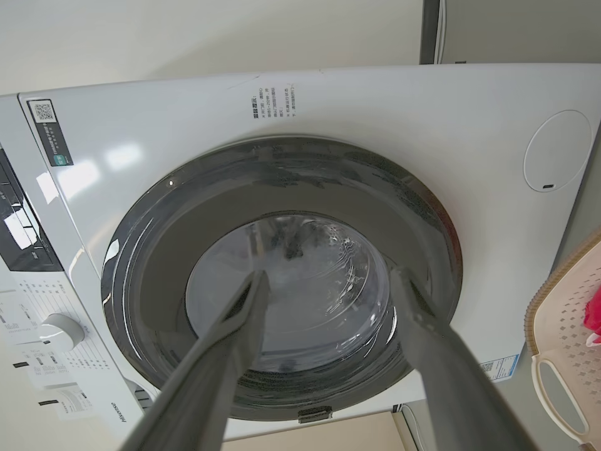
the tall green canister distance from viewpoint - Not in view
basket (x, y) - [571, 338]
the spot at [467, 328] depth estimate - 19 in
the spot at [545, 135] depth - 13 in
